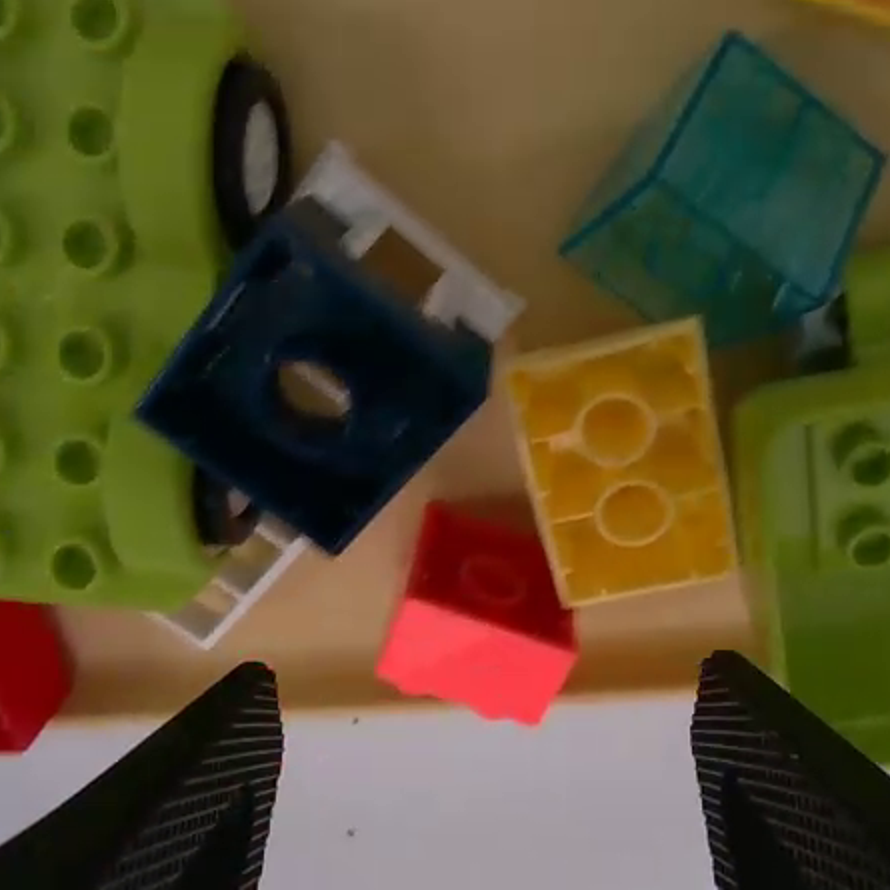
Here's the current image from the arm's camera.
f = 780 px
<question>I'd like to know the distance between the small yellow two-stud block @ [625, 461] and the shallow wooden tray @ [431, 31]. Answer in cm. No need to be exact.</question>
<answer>8 cm or so.</answer>
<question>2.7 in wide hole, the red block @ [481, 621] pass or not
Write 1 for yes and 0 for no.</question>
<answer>1</answer>
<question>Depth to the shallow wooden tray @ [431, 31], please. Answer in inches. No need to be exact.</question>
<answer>About 5 in.</answer>
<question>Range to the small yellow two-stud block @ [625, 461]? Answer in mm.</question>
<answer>Maybe 127 mm.</answer>
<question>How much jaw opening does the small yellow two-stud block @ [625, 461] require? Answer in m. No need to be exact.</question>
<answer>Best guess: 0.03 m.</answer>
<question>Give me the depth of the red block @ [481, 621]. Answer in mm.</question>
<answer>134 mm or so.</answer>
